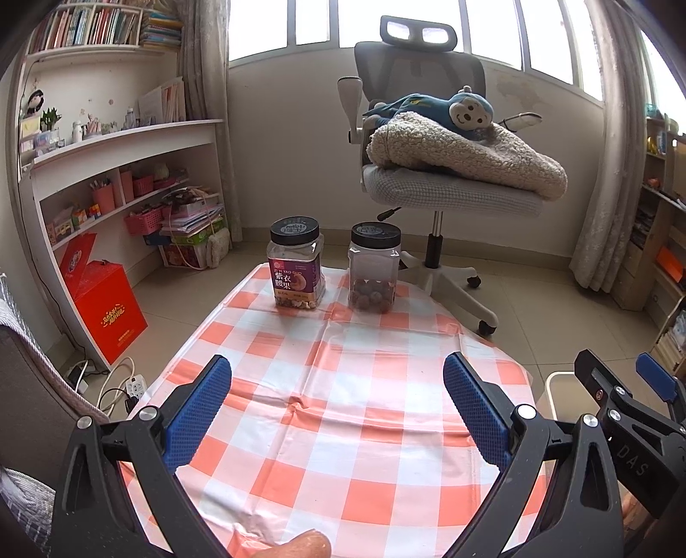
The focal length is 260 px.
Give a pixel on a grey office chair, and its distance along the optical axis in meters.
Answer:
[433,172], 0.536 meters

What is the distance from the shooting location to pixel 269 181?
1325 millimetres

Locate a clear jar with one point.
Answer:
(374,266)

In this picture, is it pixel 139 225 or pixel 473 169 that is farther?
pixel 139 225

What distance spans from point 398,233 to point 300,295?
0.228 metres

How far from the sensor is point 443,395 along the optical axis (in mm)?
355

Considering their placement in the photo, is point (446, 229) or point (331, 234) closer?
point (446, 229)

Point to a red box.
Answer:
(107, 309)

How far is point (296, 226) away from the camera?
19.28 inches

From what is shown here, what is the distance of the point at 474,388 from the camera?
0.081 meters

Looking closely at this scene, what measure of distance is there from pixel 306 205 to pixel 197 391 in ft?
4.525

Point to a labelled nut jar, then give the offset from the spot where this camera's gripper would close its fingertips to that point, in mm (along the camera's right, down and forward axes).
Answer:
(296, 262), offset (-76, -75, 355)

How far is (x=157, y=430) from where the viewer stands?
5.9 cm

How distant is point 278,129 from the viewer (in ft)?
3.830

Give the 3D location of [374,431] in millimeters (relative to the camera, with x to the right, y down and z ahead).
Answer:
(49, 198, 316)

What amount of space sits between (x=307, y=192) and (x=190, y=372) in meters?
1.141

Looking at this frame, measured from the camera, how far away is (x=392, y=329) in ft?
1.602

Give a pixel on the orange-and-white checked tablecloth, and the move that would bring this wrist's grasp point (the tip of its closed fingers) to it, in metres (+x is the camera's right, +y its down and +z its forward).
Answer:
(343, 386), offset (0.010, 0.122, 0.254)

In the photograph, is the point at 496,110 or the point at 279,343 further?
the point at 496,110

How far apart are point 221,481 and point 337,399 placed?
207mm

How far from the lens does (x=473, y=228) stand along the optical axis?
126.9 cm

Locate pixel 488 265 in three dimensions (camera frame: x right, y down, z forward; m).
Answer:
(0.811, -0.102, 1.259)
